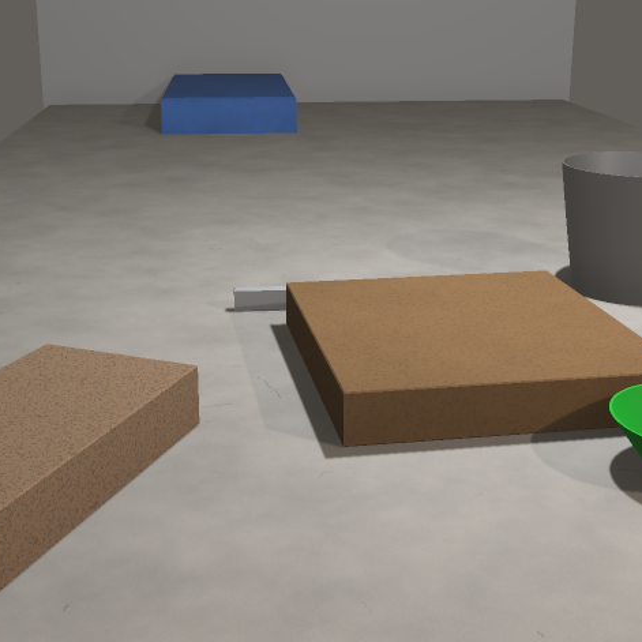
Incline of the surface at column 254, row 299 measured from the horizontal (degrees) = 90
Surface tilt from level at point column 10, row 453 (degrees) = 0
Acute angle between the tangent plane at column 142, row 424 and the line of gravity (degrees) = 0
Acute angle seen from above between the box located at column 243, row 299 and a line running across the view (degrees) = 6
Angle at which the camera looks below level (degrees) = 18
